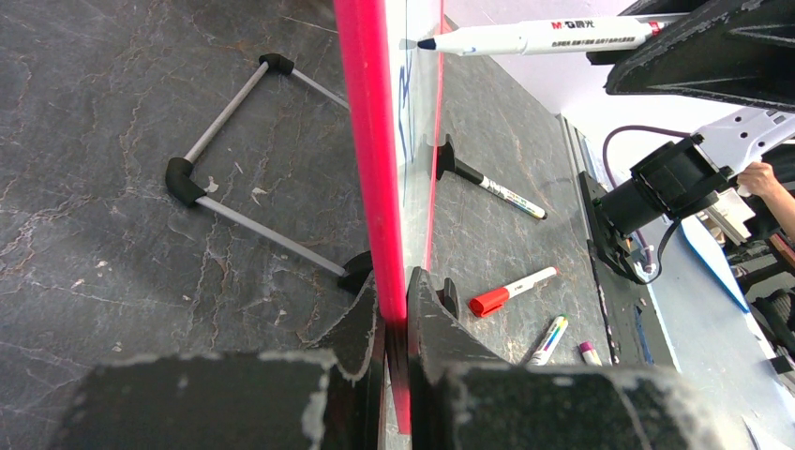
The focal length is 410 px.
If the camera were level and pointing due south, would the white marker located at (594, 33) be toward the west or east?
west
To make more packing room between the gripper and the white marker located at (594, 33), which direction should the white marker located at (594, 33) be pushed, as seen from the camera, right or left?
right
